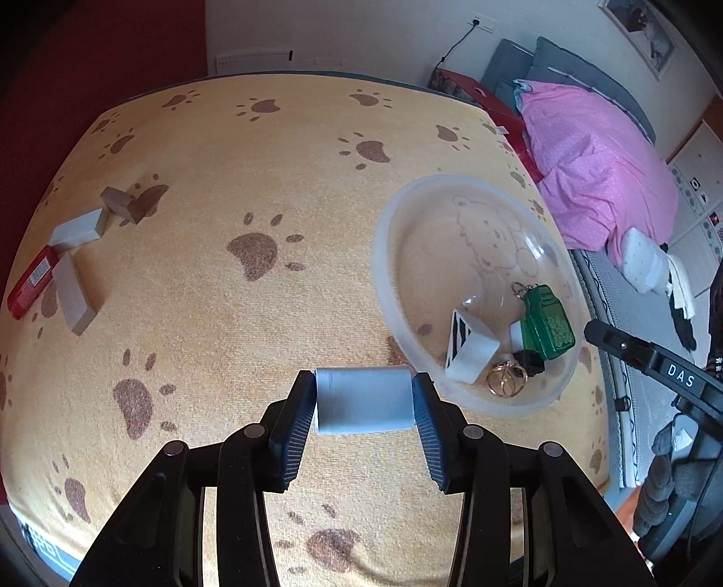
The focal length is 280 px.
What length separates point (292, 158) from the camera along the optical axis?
0.251 metres

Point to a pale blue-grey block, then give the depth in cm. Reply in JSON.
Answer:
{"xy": [364, 402], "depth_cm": 11.4}

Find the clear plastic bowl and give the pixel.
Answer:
[384, 253]

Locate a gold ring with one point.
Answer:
(506, 379)

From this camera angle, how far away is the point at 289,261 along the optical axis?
210mm

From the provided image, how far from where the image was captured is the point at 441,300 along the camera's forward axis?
22.6cm

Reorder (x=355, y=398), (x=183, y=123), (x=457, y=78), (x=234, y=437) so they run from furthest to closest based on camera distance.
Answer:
(x=457, y=78) → (x=183, y=123) → (x=355, y=398) → (x=234, y=437)

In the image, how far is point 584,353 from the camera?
0.248 metres

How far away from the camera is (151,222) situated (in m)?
0.196

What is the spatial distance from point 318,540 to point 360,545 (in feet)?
0.099

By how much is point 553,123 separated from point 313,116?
1.251m

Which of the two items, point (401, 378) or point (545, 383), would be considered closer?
point (401, 378)

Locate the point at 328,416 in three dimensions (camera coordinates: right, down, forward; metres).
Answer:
(-0.014, 0.046, 0.111)

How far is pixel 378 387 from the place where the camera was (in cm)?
11.7

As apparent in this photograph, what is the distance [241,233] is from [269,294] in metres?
0.061

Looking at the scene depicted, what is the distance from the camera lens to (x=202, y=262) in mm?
195

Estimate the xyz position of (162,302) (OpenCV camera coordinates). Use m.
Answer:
(-0.155, -0.004, 0.177)

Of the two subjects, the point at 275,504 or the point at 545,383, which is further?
the point at 545,383

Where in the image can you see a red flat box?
[32,282]

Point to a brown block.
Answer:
(120, 203)

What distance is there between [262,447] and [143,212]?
259mm

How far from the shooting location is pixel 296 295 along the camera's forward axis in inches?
7.96

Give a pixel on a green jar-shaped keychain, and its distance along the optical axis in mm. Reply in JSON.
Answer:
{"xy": [548, 323], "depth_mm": 196}
